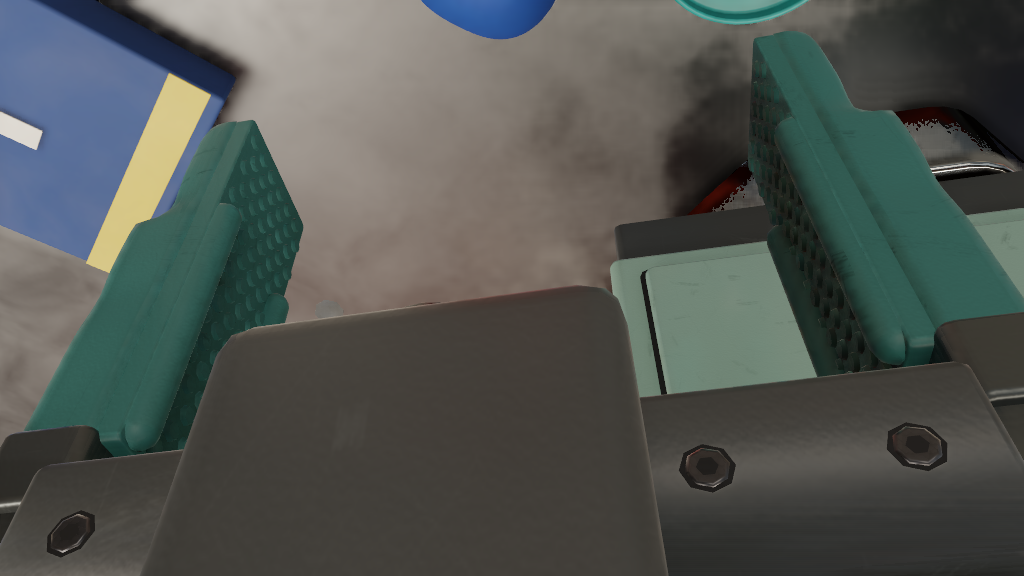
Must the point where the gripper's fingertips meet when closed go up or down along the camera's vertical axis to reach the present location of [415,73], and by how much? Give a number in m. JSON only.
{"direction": "up", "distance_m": 0.066}

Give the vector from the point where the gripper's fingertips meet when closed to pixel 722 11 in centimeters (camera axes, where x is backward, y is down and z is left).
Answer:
(-8.3, -5.5, -6.6)

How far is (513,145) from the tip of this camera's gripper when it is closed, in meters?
0.22

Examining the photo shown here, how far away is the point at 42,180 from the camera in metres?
0.36

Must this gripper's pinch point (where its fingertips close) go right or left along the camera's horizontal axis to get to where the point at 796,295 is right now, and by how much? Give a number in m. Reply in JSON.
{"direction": "right", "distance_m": 0.047}

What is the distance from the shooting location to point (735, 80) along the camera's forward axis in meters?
0.35

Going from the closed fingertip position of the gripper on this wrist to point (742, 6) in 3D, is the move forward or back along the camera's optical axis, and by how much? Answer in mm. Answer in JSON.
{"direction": "forward", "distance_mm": 82}

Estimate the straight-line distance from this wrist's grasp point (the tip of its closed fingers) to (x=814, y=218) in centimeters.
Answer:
6.8

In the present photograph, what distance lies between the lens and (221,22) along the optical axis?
0.33 meters

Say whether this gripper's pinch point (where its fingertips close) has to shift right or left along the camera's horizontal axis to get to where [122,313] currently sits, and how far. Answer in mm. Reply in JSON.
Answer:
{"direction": "left", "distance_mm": 56}

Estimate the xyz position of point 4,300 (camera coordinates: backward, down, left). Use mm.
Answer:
(-445, 7, 292)

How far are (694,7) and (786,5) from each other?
0.03 m

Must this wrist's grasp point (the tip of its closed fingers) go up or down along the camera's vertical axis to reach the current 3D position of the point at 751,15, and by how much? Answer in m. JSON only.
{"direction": "up", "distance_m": 0.054}

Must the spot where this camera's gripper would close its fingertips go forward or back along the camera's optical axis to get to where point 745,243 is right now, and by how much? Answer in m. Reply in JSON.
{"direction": "forward", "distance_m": 0.156}

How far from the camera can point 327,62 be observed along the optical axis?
13.51 inches

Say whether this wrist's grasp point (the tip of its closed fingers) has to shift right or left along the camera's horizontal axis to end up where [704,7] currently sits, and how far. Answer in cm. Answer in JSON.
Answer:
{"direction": "right", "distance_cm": 6.0}

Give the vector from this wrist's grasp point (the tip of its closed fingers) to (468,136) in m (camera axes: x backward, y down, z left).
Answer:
(-0.214, -0.043, 0.020)

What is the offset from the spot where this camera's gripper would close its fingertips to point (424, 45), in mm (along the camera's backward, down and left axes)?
(-182, -76, 37)
